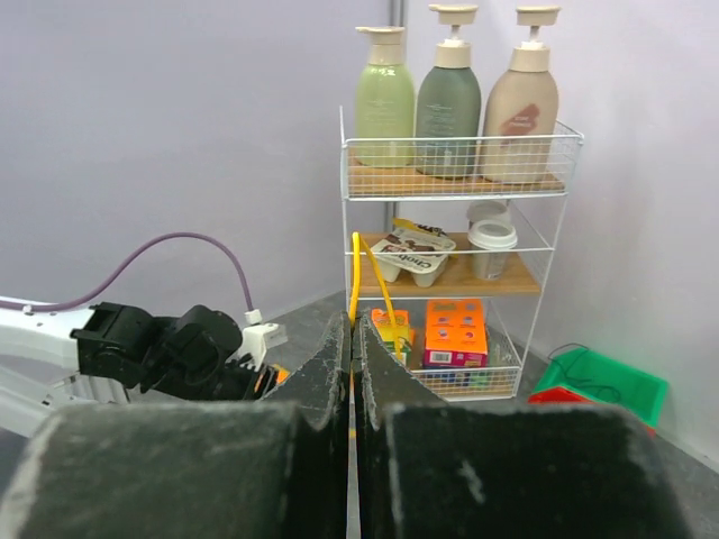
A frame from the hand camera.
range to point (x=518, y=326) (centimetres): 95.1
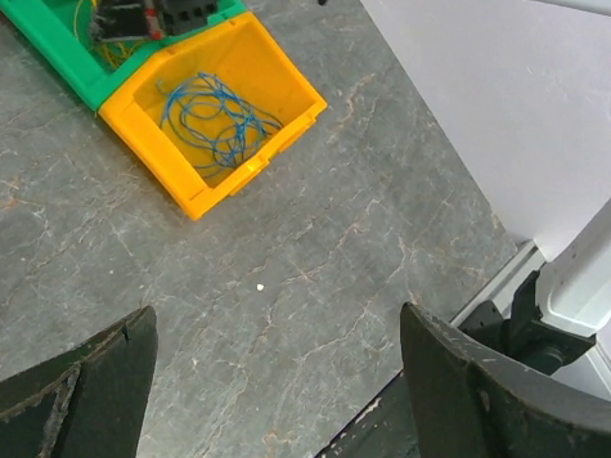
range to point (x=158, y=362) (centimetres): 37.7
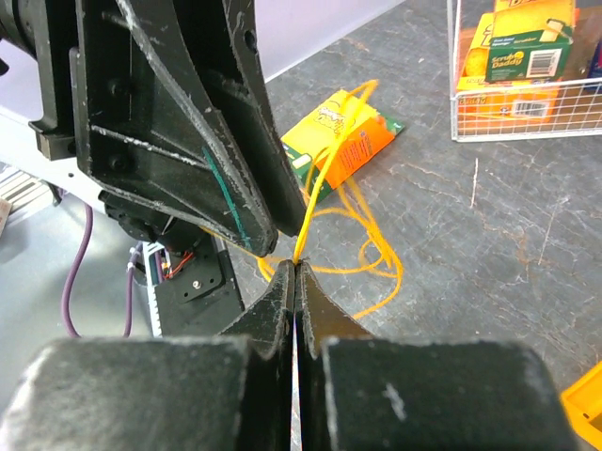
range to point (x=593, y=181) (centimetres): 37.8
